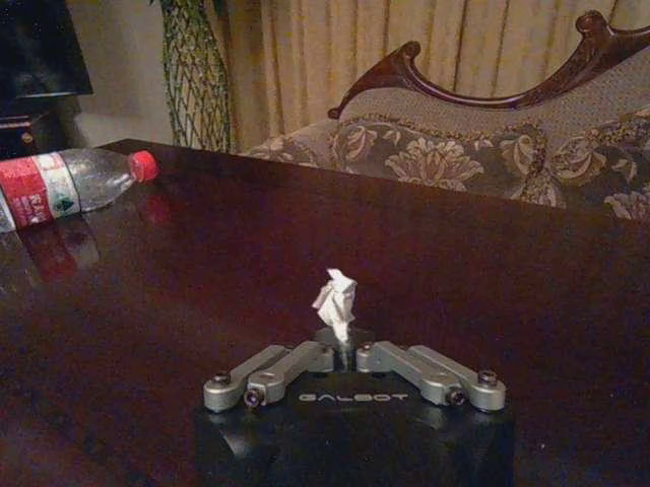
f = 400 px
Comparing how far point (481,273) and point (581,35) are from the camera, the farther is point (581,35).
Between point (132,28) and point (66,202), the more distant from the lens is point (132,28).
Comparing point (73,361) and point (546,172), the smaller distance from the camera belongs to point (73,361).
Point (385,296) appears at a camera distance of 0.269 m.
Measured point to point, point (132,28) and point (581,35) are 2.367 m apart.
